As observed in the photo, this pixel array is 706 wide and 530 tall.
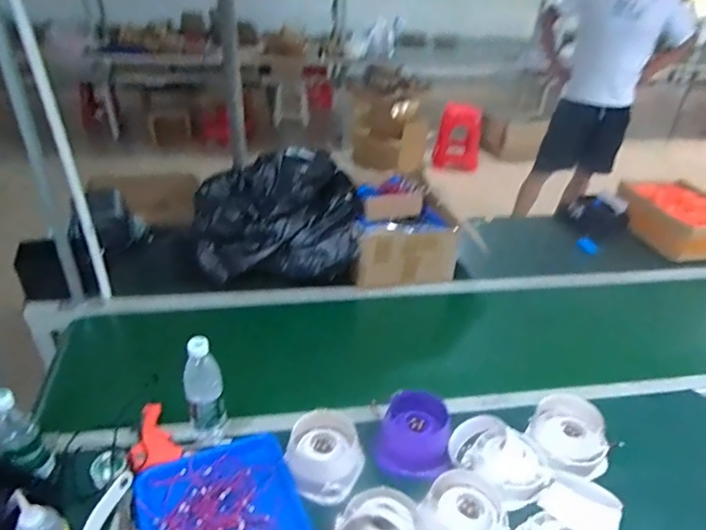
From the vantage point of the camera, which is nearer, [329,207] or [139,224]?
[329,207]

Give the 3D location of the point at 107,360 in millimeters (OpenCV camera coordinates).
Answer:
(-641, 251, 1318)

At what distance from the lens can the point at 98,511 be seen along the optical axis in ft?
2.583

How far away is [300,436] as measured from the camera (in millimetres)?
906

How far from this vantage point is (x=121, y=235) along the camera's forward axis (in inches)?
57.51

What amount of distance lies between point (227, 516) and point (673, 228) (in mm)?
1537

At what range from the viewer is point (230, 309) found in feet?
4.425

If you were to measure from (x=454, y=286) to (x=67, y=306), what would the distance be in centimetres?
101.2

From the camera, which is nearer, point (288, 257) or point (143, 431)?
point (143, 431)

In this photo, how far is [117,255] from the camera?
144.9cm

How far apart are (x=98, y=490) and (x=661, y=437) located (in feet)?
3.508

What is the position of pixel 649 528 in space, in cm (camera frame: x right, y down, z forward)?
(51.7, 46.0, 85.6)

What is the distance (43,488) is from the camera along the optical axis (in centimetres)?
82.4

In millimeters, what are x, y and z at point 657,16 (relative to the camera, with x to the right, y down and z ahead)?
(1375, -1113, 2391)

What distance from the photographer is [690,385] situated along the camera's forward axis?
44.81 inches

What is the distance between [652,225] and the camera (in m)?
1.668

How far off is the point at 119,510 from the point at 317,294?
0.710 metres

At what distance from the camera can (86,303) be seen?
4.215ft

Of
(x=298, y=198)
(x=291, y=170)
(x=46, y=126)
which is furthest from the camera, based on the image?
(x=291, y=170)

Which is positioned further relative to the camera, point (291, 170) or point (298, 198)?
point (291, 170)

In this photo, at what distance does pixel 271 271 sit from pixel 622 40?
2117 millimetres

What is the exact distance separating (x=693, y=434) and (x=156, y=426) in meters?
1.076

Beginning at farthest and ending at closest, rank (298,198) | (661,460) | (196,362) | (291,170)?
1. (291,170)
2. (298,198)
3. (661,460)
4. (196,362)
